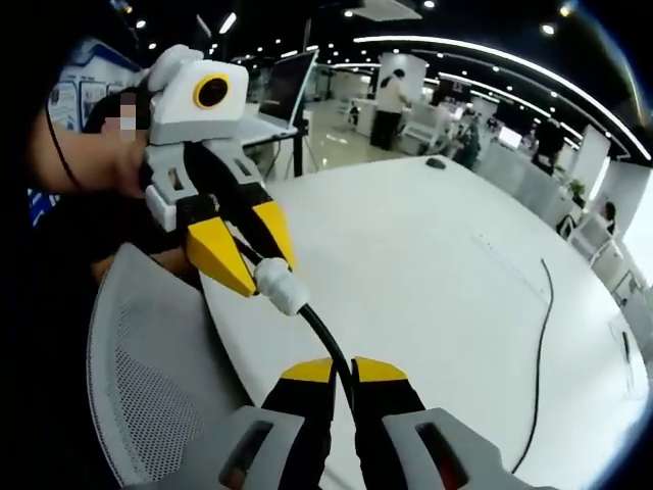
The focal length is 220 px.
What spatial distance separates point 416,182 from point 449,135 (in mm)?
2782

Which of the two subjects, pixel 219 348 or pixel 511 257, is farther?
pixel 511 257

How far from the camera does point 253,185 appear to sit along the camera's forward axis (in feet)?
0.452

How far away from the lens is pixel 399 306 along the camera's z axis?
0.324 metres

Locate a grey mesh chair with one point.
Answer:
(154, 389)

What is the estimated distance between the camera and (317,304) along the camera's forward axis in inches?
12.53

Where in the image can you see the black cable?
[323, 339]

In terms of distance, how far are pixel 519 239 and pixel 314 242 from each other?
0.647 m

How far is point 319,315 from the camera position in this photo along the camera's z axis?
0.304 metres

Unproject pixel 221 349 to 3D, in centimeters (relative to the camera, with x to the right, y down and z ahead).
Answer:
(-16.7, 14.1, 26.3)

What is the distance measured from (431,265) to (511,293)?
0.213 metres

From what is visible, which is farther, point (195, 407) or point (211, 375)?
point (211, 375)

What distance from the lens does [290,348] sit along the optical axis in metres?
0.264

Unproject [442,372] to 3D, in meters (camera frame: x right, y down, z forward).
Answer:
(0.150, 0.167, 0.245)

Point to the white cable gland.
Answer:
(281, 285)

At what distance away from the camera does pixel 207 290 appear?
12.33 inches

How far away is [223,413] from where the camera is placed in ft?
0.592

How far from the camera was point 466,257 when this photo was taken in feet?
1.382

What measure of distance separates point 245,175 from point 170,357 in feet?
0.732

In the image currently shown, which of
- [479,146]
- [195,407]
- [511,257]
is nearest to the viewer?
[195,407]
